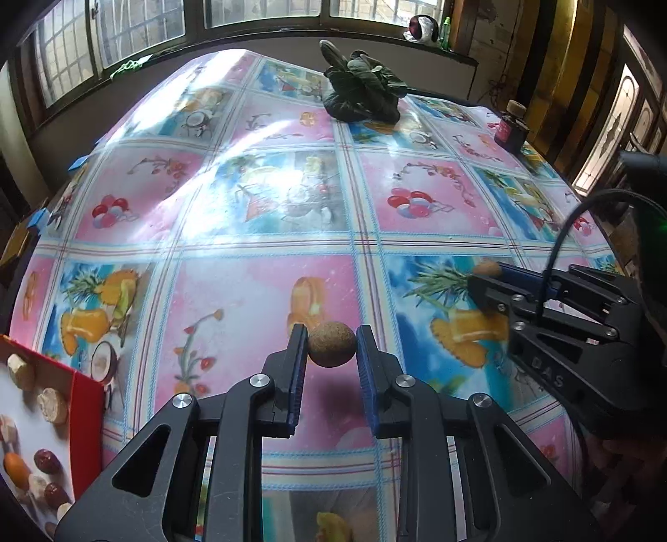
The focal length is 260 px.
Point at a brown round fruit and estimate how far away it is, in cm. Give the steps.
Position in the image: (332, 343)
Edge pixels: (332, 321), (332, 367)
Span in the image = 367 - 321 = 46 px
Physical span: about 2.1 cm
Distance from the camera = focal length * physical span / span in the image = 260 * 2.1 / 46 = 11.9 cm
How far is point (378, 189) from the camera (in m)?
0.221
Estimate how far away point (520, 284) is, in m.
0.142
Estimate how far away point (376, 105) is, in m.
0.307
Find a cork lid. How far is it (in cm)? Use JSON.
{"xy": [515, 108], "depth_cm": 27.8}
